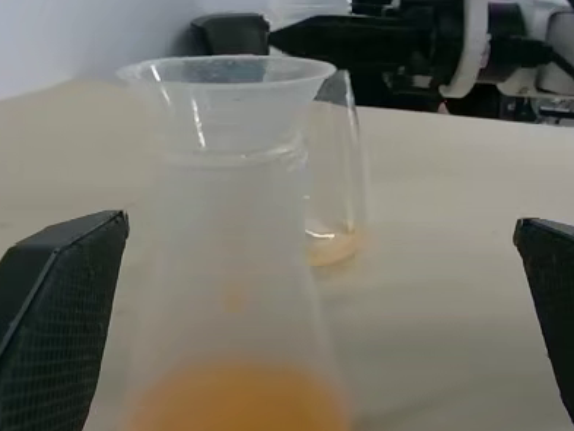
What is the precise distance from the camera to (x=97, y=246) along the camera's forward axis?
0.085 metres

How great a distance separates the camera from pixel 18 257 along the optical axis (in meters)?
0.072

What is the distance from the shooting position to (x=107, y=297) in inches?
3.61

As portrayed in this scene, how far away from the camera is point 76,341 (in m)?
0.077

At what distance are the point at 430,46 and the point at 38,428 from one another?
272mm

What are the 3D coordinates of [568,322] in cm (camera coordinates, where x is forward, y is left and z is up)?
(8.3, -4.1, -1.5)

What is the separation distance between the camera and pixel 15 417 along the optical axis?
6.1cm

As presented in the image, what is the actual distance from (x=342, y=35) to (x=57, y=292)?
24.1 centimetres

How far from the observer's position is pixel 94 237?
3.28 inches

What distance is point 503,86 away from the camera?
324mm

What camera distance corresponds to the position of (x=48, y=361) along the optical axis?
68 mm

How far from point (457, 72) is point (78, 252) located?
261 millimetres

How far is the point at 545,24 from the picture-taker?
307 millimetres

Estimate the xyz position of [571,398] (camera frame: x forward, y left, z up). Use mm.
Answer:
(80, -39, -25)

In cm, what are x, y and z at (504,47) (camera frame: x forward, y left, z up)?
(30.6, -11.7, 9.0)
